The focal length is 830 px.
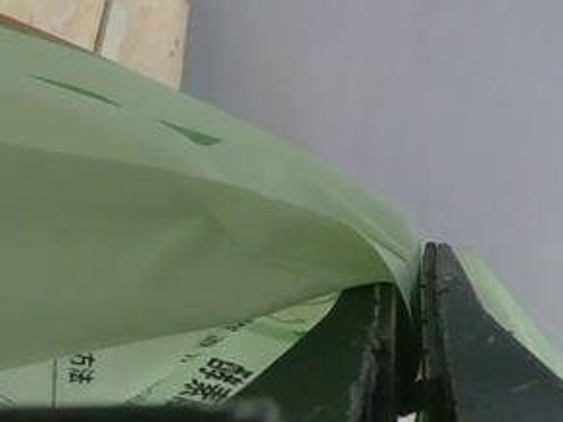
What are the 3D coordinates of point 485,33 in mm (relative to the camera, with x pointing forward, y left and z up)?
(919, -233, 203)

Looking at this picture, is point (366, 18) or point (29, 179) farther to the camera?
point (366, 18)

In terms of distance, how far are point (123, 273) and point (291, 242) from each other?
0.03m

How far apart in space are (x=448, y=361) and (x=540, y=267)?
0.97m

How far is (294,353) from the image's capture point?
0.310 ft

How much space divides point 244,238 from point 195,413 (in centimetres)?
10.1

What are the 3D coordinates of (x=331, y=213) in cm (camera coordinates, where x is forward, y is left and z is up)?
(13.2, -0.8, 0.0)

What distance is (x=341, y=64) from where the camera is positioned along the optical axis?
96.0 centimetres

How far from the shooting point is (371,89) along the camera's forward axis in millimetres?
965

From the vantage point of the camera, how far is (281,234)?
0.440 feet

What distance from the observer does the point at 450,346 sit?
3.65 inches

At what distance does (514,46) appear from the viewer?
917 millimetres

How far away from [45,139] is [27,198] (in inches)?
0.40

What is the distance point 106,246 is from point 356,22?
2.742ft

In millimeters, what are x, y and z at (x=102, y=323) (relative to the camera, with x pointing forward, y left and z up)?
(142, 28, -18)

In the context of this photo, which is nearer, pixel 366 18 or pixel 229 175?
pixel 229 175

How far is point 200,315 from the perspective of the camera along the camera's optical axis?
139mm

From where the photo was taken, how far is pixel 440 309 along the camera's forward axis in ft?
0.35

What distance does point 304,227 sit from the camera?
0.435ft

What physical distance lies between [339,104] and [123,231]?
851 mm
